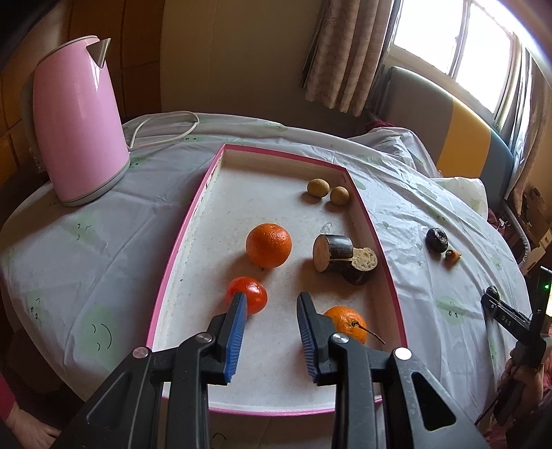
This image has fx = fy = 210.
Operator: Give me the direct distance from the surface at (311, 316) to the pink-rimmed tray at (179, 242). Reply in plain English.
Robot: About 4.9 inches apart.
Operator: Camera-wise, the surface at (314, 318) or the pink-rimmed tray at (179, 242), which is closer? Reply in plain English.
Robot: That would be the surface at (314, 318).
Operator: Depth-wise, the surface at (277, 397) or the surface at (113, 193): which comes first? Reply in plain English.
Robot: Closer: the surface at (277, 397)
Operator: The surface at (222, 192) or the surface at (276, 293): which one is nearer the camera? Reply in plain English.
Robot: Closer: the surface at (276, 293)
Operator: how far behind the surface at (311, 316), depth-wise, is the surface at (393, 173)? Reply in plain English.
Robot: The surface at (393, 173) sits 11.9 inches further back.
Operator: If you stretched a string from the surface at (277, 397) straight to the surface at (276, 293), how long would it be? Reply in plain English.
Robot: My estimate is 3.4 inches.
